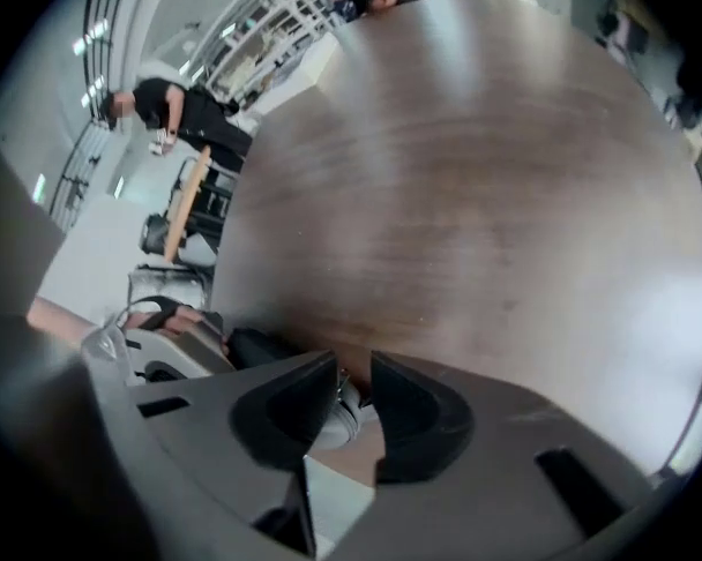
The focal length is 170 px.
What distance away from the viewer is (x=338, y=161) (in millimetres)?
173

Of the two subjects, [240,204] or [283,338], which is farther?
[240,204]

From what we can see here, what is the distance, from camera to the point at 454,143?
11.3 cm

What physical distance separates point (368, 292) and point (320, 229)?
0.085m

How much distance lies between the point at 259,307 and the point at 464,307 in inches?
9.04

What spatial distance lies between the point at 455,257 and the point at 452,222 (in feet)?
0.090

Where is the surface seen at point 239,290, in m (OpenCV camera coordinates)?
(-0.174, 0.017, 0.247)

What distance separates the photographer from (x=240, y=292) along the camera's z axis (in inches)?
9.63

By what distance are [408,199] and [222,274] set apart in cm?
33.6

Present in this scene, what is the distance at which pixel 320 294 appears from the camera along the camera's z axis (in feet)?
0.554

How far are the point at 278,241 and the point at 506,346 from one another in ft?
0.810

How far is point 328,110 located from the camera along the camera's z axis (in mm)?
194

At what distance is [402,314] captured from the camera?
0.130m

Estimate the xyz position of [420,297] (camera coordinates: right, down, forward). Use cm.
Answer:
(5.2, 1.3, 12.4)

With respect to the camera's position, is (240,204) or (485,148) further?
(240,204)

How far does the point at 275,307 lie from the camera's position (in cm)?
20.1

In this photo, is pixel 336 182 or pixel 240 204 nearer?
pixel 336 182

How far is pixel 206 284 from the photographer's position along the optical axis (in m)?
1.642

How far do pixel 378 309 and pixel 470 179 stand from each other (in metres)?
0.129

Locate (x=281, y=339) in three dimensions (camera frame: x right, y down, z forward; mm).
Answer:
(-82, 71, 194)

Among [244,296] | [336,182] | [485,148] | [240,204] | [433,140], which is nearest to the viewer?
[485,148]

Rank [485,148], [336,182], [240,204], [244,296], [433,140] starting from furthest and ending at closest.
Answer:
[240,204], [244,296], [336,182], [433,140], [485,148]

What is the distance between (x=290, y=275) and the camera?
0.192 m
